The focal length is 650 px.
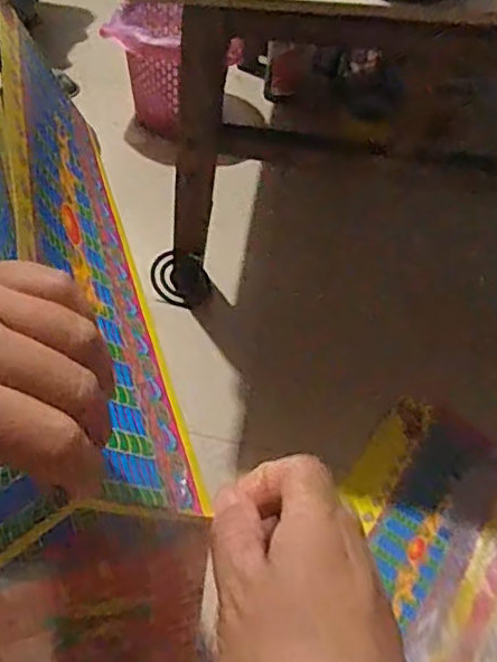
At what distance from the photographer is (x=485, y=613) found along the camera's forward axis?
789mm

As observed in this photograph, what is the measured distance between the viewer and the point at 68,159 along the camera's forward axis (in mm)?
399

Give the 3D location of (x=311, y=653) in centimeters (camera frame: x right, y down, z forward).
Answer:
(1.7, 10.1, 23.8)

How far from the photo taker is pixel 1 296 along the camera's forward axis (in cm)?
21.1

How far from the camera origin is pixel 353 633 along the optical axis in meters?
0.24

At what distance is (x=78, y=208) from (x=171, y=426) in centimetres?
14.3

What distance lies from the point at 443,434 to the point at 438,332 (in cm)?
18.3

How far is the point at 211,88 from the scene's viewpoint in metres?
0.73

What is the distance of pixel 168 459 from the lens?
31.2 centimetres

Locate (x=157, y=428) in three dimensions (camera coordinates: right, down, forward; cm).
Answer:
(-4.6, 4.4, 31.9)

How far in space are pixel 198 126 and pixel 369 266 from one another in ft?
1.41

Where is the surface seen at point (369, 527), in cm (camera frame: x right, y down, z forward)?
(12.9, 21.9, 84.8)

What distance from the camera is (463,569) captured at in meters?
0.82

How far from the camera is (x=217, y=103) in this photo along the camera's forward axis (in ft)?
2.46

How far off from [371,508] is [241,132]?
1.594 feet

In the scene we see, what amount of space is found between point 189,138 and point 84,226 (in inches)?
18.05

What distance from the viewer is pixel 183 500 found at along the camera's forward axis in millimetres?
303
